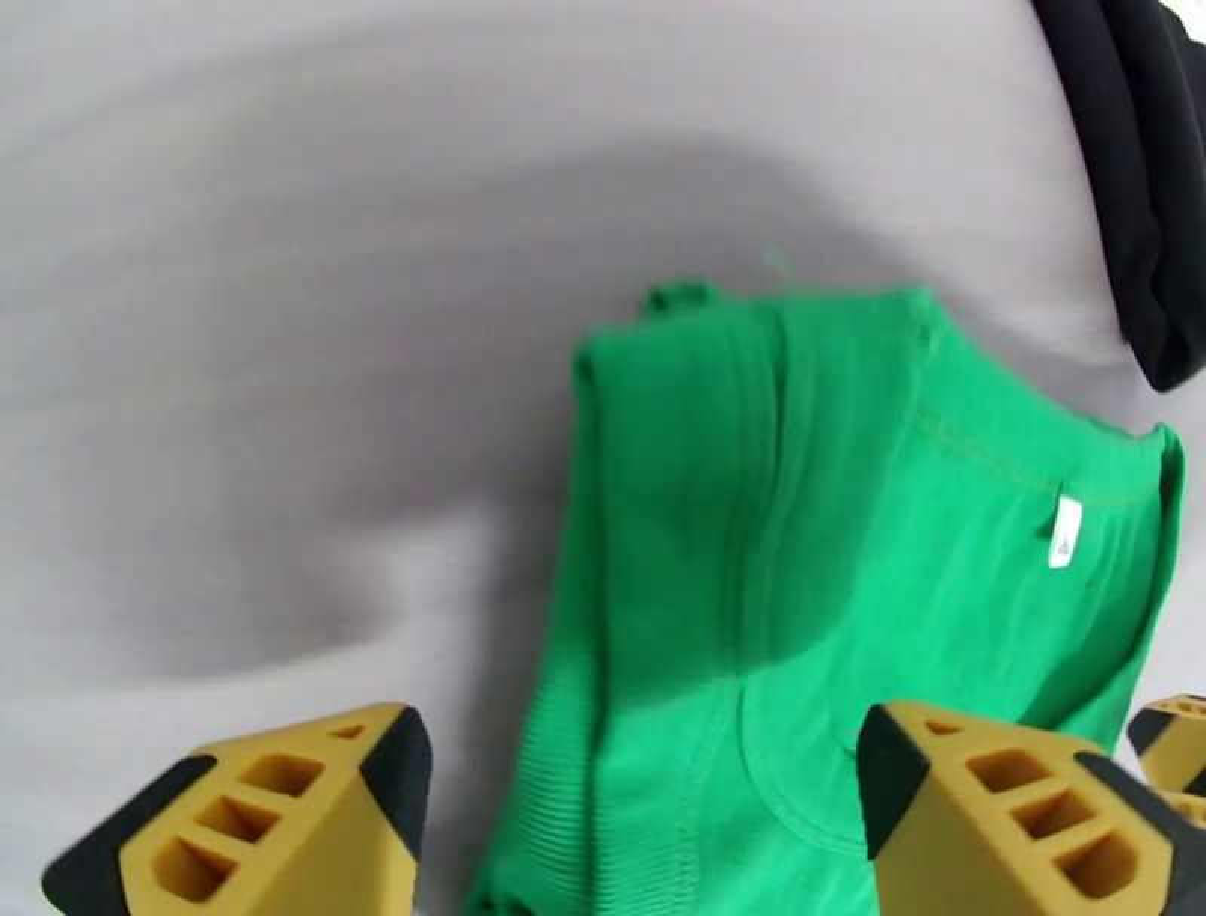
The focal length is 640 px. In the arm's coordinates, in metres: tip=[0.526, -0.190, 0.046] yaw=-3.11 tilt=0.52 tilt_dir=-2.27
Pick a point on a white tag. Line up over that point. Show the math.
White tag: at (1074, 517)
Where the gripper would land: (595, 703)
Offset right in the picture ≈ 0.162 m
Offset up in the picture ≈ 0.019 m
Picture right, in the arm's axes = (cos(yaw), sin(yaw)) = (cos(-3.11), sin(-3.11)) = (-1.000, -0.032)
Picture up, in the arm's axes = (-sin(yaw), cos(yaw)) = (0.032, -1.000)
Move = offset right × picture right + offset up × picture up = 0.162 × (-1.000, -0.032) + 0.019 × (0.032, -1.000) = (-0.161, -0.024) m
New position = tip + move = (0.526, -0.190) + (-0.161, -0.024) = (0.365, -0.214) m
Length of the move = √((-0.161)² + (-0.024)²) = 0.163 m
Lined up before moving (within 0.02 m)? 0.163 ≥ 0.02, so no
